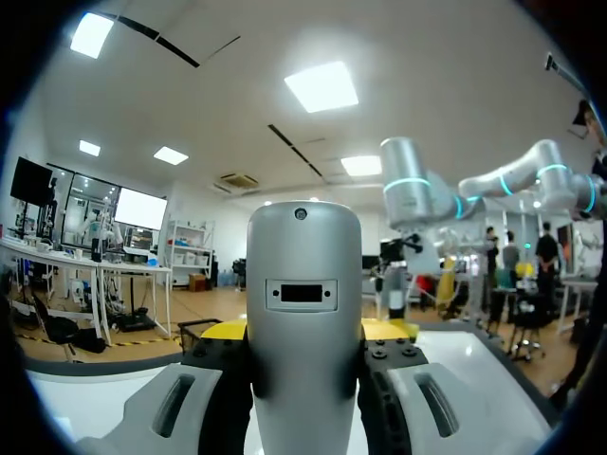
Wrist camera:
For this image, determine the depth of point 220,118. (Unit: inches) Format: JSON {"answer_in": 85.2}
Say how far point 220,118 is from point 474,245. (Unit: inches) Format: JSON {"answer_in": 127.9}
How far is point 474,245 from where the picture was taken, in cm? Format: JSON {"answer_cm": 138.4}
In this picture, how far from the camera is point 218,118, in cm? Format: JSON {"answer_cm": 215.6}
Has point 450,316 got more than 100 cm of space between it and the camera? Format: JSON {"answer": true}
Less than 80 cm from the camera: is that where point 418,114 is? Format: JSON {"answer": false}
